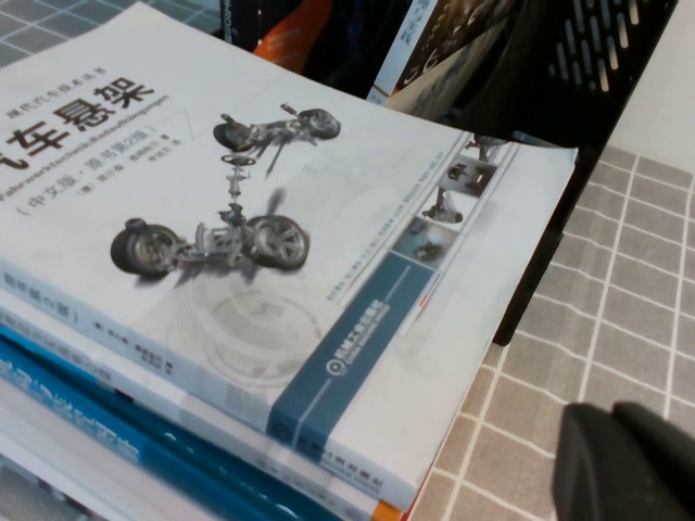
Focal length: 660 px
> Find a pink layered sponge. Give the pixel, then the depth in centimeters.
No pink layered sponge in this image
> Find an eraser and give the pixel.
No eraser visible
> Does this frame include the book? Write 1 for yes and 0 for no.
1
